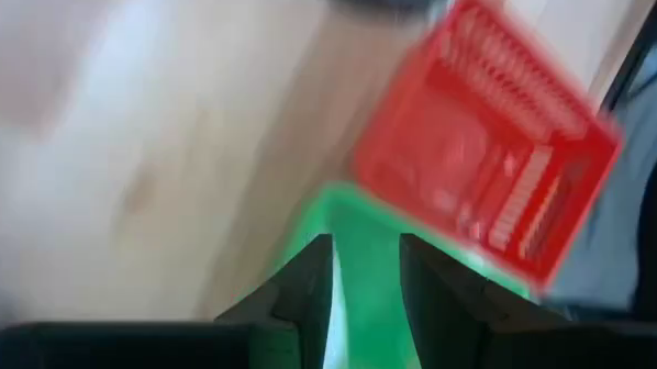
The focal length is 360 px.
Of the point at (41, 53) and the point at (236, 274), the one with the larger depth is the point at (236, 274).
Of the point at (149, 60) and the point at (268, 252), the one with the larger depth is the point at (268, 252).
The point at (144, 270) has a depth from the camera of 20 cm.
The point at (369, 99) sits 22 cm from the camera.
